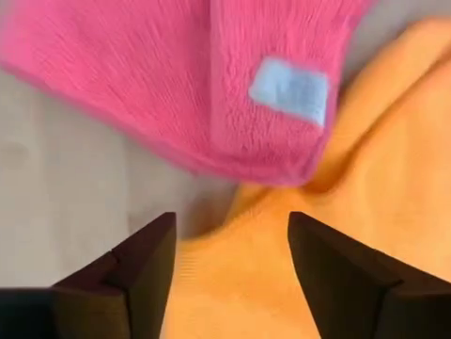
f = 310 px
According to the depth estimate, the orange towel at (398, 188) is 14.7 centimeters from the camera.
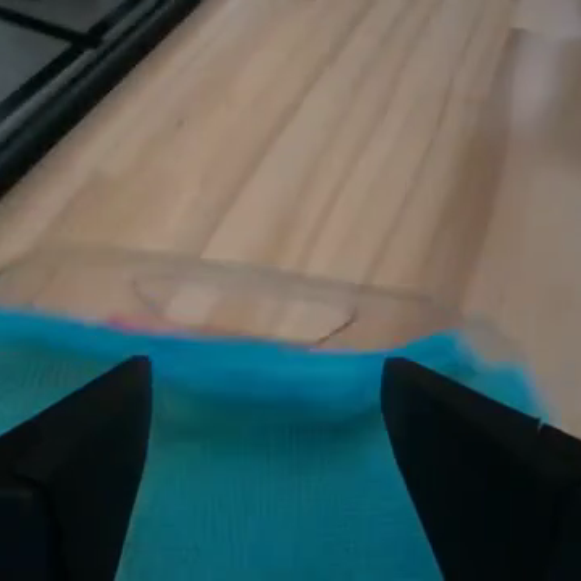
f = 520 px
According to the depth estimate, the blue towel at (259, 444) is 22.3 centimeters from the camera.
